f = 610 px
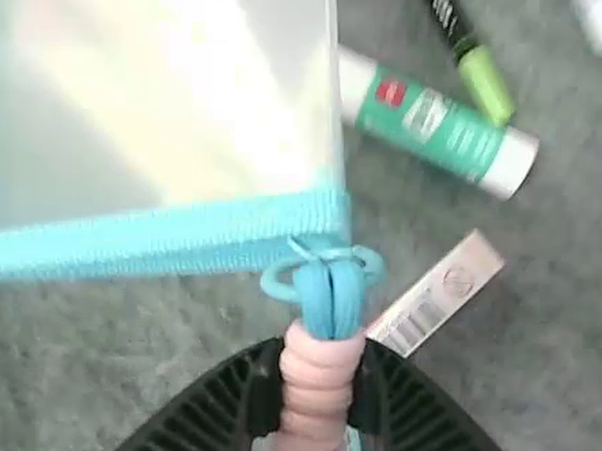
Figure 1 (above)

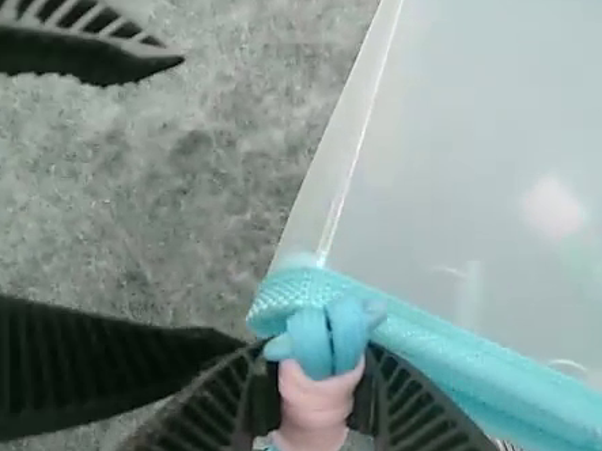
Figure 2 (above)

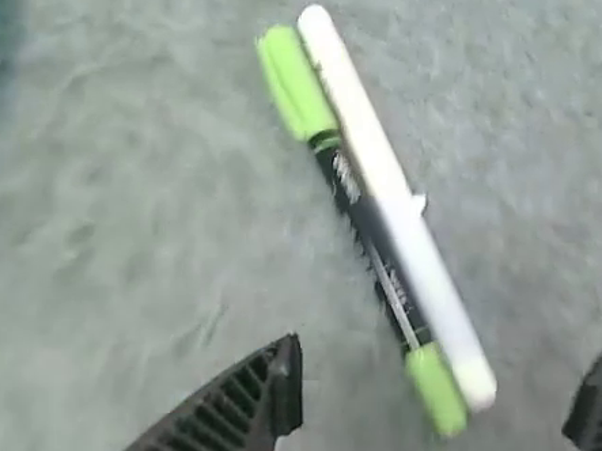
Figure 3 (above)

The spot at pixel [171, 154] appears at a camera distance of 20 centimeters.
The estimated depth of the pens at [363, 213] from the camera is 20 centimeters.
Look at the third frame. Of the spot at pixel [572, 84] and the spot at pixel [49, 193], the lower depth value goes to the spot at pixel [49, 193].
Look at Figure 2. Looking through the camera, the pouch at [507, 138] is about 23 centimeters away.
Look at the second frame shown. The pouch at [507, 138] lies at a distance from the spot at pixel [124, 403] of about 18 centimeters.
